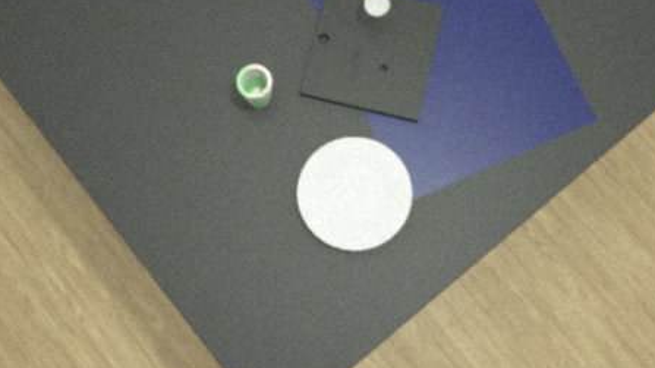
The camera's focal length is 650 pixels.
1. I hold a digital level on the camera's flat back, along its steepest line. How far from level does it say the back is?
11 deg
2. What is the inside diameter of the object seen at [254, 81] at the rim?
4 centimetres
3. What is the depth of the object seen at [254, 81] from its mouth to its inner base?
6 centimetres
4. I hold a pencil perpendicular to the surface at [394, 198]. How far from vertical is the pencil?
25 deg
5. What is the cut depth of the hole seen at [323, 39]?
1 centimetre
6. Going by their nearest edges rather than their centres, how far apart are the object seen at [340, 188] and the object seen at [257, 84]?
10 centimetres
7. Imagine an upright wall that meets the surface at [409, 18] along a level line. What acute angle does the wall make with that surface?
90 deg
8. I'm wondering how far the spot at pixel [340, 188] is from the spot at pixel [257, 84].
20 centimetres
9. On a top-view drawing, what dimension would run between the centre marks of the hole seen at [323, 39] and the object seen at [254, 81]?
13 centimetres
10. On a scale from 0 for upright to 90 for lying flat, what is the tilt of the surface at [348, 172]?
89 deg
